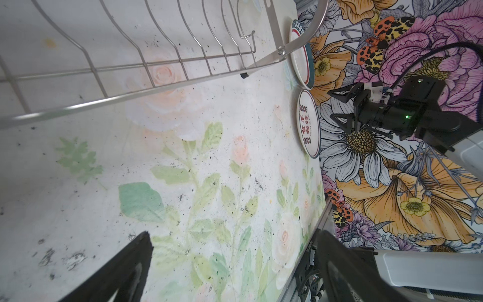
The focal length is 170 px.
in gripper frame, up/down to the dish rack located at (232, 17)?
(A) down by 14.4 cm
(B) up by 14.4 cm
B
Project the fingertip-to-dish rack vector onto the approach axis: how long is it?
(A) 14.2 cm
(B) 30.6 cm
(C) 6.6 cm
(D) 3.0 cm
B
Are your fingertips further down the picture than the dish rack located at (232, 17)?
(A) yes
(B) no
A
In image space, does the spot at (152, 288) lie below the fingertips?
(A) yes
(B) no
A
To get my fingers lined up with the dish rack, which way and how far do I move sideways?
Left by 0.7 cm.
